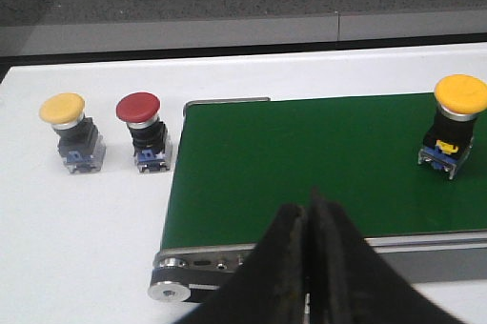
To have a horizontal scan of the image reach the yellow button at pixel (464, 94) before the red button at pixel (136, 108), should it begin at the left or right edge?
right
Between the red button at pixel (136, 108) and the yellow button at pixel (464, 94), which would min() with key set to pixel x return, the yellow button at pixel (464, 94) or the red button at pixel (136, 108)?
the red button
